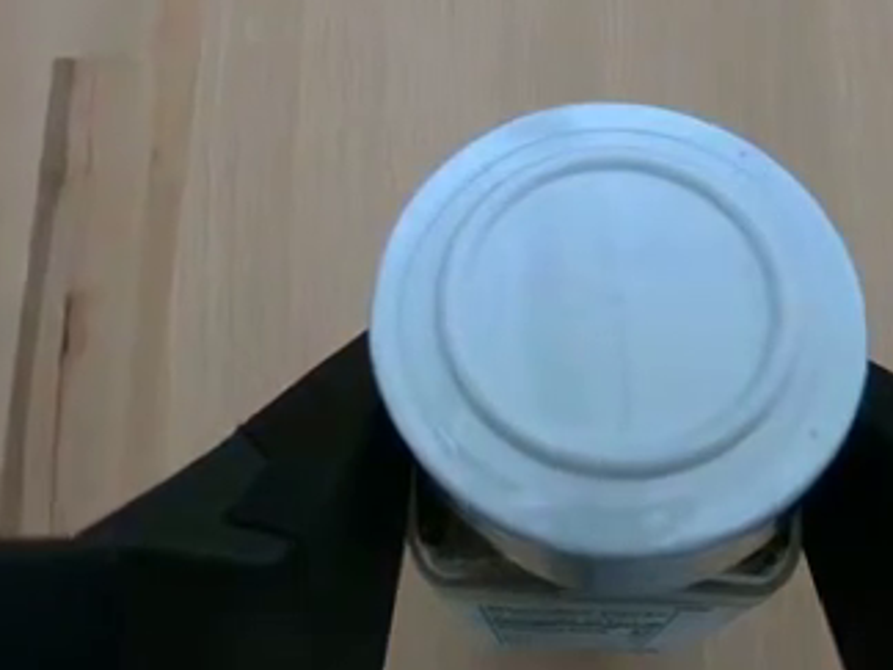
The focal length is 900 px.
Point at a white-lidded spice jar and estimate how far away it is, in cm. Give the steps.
Position in the image: (627, 329)
Edge pixels: (396, 223), (839, 445)
Span in the image = sqrt((839 - 396)^2 + (445 - 223)^2) = 496 px
Real span ≈ 4.5 cm
Depth = focal length * real span / span in the image = 900 * 4.5 / 496 = 8.2 cm
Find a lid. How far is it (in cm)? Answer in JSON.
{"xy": [593, 569], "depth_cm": 7.5}
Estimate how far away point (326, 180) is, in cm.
19.9
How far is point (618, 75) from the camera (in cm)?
20.7
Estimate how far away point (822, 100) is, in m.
0.207
